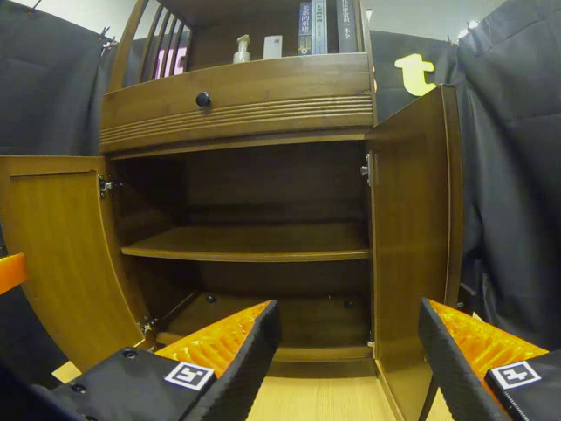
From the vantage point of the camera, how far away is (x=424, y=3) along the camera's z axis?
0.96m

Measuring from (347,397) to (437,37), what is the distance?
1719 mm

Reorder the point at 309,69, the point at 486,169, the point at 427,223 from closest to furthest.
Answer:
the point at 427,223, the point at 309,69, the point at 486,169

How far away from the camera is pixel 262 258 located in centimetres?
50.0

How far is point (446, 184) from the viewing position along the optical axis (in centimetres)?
15.3

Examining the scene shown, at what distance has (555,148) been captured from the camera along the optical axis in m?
0.52

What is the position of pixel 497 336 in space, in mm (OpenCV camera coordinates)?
(85, 64, 80)

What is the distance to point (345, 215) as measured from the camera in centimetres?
78.6

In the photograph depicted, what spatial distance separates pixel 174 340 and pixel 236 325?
0.69m

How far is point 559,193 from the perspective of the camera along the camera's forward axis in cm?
53.3

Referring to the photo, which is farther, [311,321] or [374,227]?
[311,321]

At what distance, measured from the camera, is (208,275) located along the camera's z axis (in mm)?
941

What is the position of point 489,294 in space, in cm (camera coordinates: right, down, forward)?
(81.6, 42.3, 85.9)

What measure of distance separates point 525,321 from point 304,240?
924 mm

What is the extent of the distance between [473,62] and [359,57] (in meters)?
0.95

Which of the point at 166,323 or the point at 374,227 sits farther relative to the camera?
the point at 166,323

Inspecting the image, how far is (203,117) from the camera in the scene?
0.46 meters

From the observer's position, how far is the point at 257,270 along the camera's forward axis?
0.90 metres

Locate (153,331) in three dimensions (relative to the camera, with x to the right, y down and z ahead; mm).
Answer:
(-374, 377, 658)

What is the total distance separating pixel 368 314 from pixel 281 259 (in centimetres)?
41.1

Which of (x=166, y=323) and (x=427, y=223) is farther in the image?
(x=166, y=323)

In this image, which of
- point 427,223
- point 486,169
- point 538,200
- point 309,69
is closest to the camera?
point 427,223

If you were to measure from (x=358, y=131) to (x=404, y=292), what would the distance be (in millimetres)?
288
